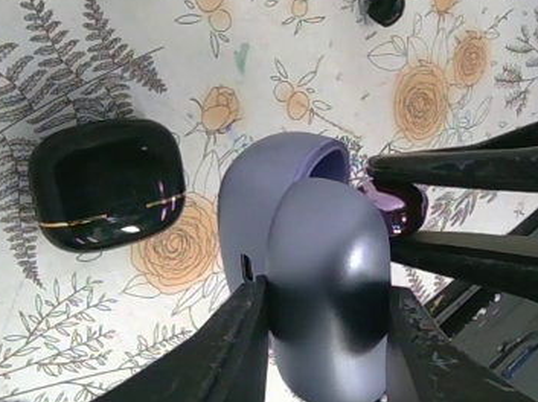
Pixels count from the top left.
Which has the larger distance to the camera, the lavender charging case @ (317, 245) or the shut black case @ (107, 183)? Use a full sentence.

Given the lavender charging case @ (317, 245) and the shut black case @ (107, 183), the farther one from the lens is the shut black case.

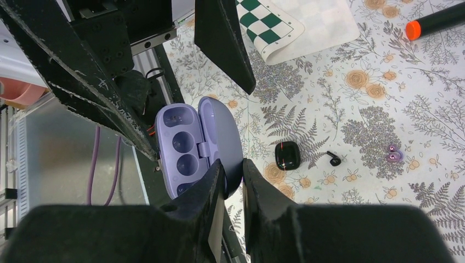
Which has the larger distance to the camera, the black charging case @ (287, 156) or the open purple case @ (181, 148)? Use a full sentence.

Given the black charging case @ (287, 156) and the open purple case @ (181, 148), the farther one from the lens is the black charging case.

